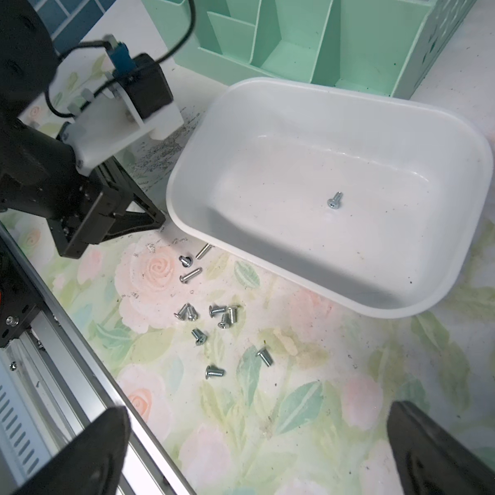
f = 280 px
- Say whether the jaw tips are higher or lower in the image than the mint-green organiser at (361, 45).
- In the image, the jaw tips appear lower than the mint-green organiser at (361, 45).
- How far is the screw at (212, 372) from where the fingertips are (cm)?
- I'd put it at 18.1 cm.
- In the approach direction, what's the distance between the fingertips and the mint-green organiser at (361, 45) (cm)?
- Still 27.6 cm.
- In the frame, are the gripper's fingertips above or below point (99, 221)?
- In the frame, the gripper's fingertips are below point (99, 221).
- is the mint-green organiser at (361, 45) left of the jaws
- No.
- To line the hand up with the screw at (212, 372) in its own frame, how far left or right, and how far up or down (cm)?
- In the tool frame, pointing the fingers straight at the screw at (212, 372) calls for a shift of 3.7 cm left and 12.3 cm down.
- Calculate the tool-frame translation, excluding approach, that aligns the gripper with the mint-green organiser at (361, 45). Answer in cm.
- The gripper should go 10.9 cm right and 13.9 cm up.
